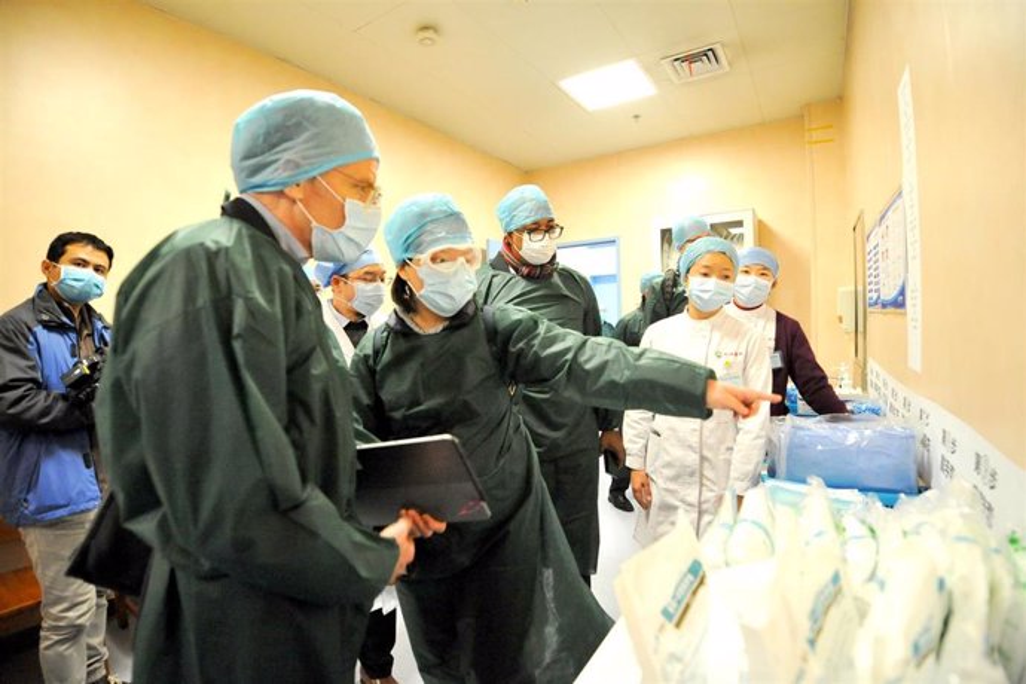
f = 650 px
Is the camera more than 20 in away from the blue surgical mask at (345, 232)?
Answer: Yes
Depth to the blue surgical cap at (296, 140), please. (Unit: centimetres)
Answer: 110.1 cm or so.
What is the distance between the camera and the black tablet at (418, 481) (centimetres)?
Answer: 118.2 cm.
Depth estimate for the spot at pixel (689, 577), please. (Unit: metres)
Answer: I'd say 0.823 m.
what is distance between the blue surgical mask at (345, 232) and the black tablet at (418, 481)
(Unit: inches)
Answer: roughly 18.4 in
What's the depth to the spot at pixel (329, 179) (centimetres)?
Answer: Approximately 114.5 cm.
